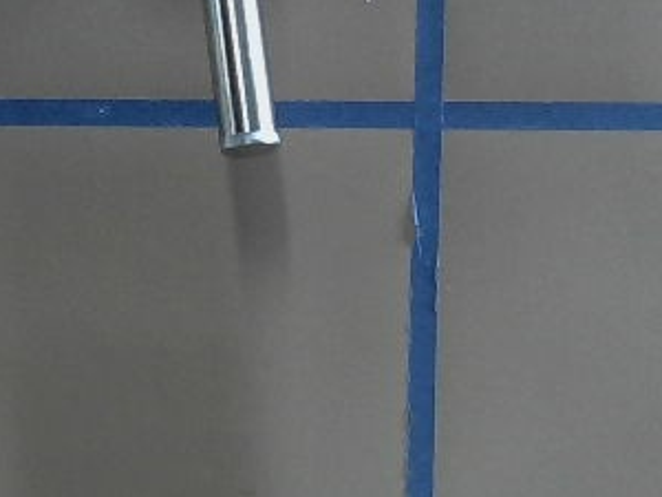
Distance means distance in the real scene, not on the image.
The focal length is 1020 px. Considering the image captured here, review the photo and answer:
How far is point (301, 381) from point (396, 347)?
0.037 m

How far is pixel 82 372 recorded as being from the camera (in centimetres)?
37.3

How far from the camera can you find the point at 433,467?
36.9 centimetres

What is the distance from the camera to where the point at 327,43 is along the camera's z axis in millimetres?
370

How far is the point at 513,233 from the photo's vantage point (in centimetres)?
36.9

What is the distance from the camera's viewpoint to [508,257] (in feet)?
1.209

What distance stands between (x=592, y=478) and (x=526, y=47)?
0.156 meters

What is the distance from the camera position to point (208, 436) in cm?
37.2

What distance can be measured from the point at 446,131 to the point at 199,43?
95 mm

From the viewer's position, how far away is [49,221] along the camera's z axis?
0.374 m

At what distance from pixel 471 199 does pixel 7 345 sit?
17.8cm

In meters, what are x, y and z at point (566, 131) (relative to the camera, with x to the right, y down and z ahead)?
(0.084, -0.042, 0.368)

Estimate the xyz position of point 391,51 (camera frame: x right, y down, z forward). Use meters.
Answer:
(0.022, -0.071, 0.370)

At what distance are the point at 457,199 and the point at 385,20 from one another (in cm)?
6.9

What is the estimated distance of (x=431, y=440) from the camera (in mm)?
369

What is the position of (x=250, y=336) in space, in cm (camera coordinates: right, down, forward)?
(-2.9, 3.2, 37.2)

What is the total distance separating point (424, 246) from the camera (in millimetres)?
370

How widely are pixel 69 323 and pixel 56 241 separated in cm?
3.0
